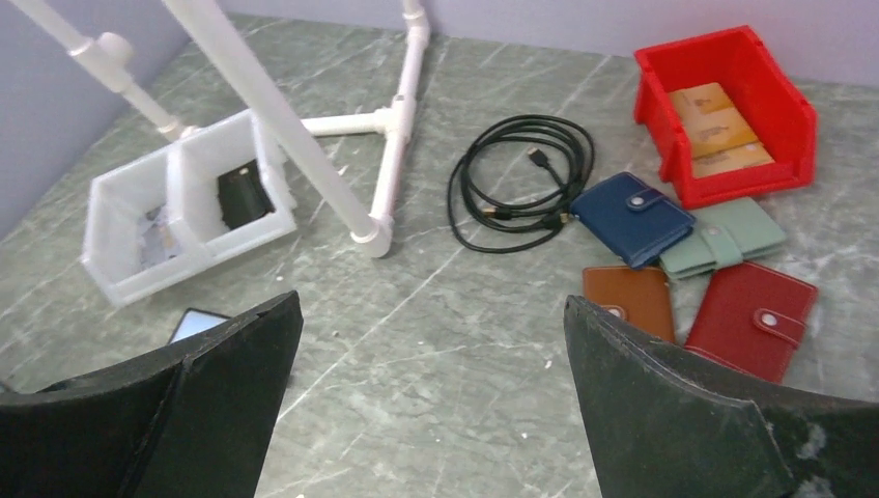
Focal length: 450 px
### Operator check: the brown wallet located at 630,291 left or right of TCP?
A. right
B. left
A

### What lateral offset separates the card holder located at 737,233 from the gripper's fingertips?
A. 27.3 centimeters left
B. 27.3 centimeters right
B

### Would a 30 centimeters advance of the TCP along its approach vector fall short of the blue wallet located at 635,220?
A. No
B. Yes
A

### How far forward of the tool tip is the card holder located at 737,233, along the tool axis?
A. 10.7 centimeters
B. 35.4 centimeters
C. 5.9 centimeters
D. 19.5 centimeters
D

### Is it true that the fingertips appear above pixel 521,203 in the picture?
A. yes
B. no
B

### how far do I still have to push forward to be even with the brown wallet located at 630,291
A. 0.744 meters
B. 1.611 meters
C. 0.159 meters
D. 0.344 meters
C

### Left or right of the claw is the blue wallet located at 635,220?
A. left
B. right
B

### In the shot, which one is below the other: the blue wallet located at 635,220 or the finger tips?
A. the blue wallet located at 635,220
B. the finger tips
B

